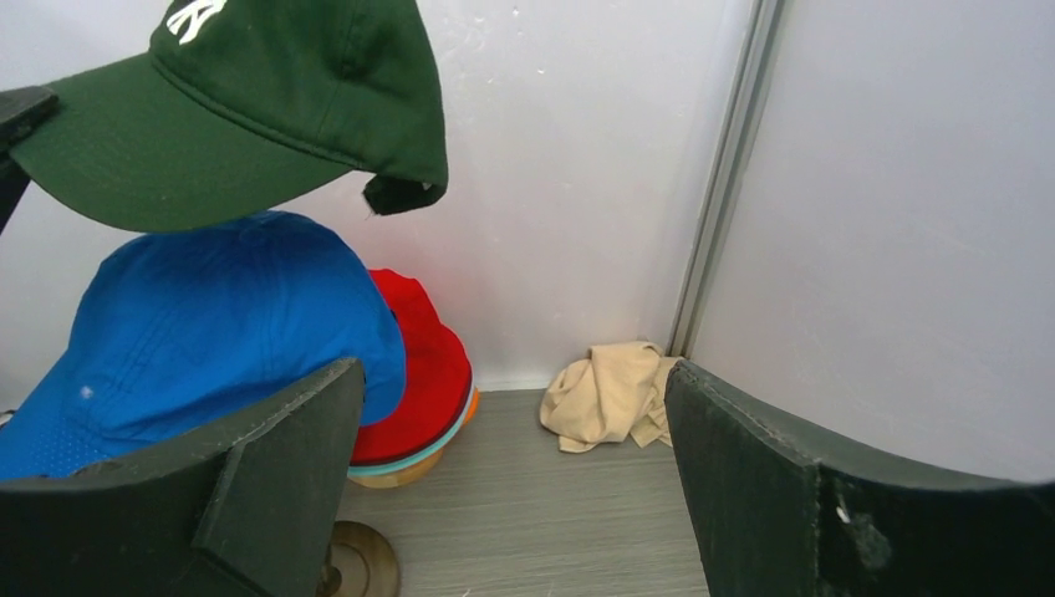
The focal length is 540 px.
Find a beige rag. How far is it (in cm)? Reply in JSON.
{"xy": [602, 401], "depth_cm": 73.9}
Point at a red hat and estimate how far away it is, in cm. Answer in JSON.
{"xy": [437, 394], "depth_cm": 62.8}
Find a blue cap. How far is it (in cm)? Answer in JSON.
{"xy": [225, 305], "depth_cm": 29.4}
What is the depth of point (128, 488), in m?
0.06
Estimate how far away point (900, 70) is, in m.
0.42
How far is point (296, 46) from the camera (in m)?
0.25
